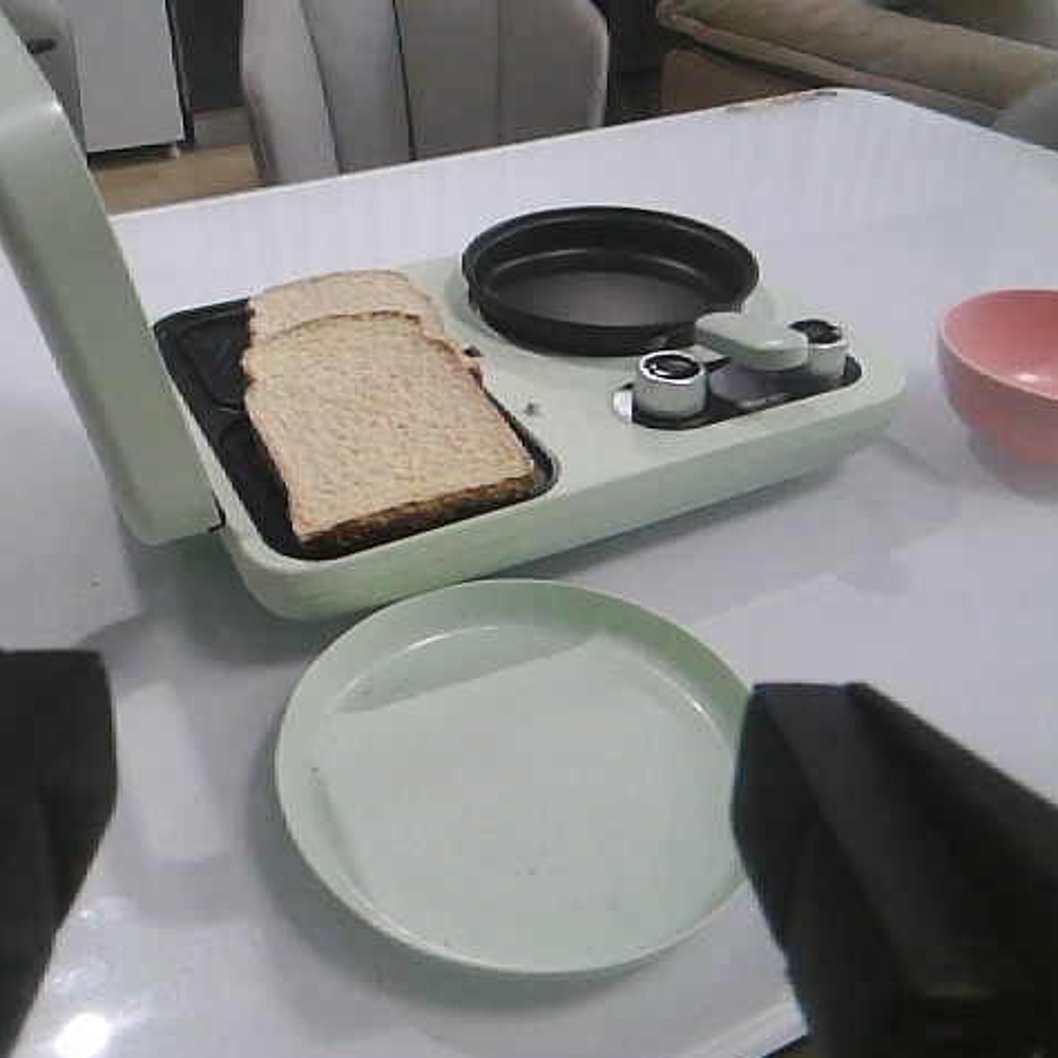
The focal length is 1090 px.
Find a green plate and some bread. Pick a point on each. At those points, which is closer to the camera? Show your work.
Green plate: at (507, 748), depth: about 42.6 cm
Bread: at (389, 445), depth: about 47.4 cm
Compare the depths: 42.6 < 47.4
Closer to the camera: green plate
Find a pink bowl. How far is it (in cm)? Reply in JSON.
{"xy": [1039, 362], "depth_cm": 62.3}
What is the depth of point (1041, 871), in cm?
7.2
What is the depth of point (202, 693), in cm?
45.8
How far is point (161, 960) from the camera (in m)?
0.361
